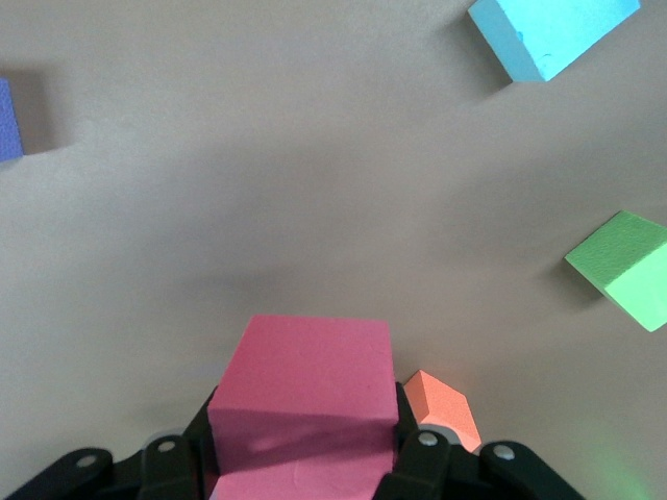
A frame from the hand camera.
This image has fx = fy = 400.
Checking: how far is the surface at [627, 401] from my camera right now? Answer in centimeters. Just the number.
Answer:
40.5
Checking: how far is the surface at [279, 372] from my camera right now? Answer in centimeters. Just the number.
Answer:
13.1
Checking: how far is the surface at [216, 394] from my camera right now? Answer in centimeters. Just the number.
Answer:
12.0
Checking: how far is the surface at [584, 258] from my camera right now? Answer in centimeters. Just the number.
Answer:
32.7
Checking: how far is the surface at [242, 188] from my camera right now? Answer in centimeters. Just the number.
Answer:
33.2
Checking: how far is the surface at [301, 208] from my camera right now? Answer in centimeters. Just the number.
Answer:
33.7
